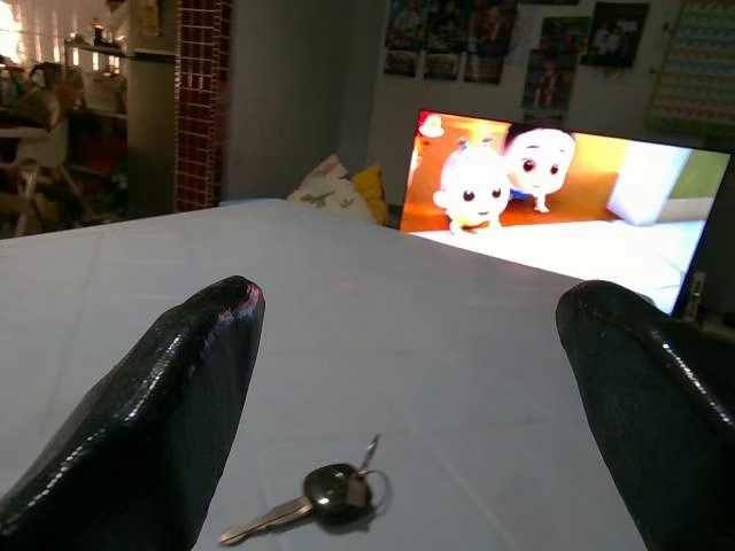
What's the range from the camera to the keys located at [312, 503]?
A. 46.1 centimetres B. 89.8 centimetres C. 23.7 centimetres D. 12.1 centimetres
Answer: C. 23.7 centimetres
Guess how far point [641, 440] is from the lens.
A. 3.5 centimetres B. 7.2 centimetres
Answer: B. 7.2 centimetres
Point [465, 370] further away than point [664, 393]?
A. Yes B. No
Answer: A. Yes
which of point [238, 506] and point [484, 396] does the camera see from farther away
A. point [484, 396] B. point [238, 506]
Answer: A. point [484, 396]
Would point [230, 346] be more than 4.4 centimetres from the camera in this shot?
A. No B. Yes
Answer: B. Yes
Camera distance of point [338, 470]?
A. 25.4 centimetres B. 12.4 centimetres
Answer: A. 25.4 centimetres
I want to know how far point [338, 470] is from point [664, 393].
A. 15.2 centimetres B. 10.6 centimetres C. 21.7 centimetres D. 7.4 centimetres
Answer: C. 21.7 centimetres
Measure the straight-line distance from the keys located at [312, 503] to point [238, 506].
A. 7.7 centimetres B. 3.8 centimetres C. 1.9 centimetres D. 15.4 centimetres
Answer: B. 3.8 centimetres
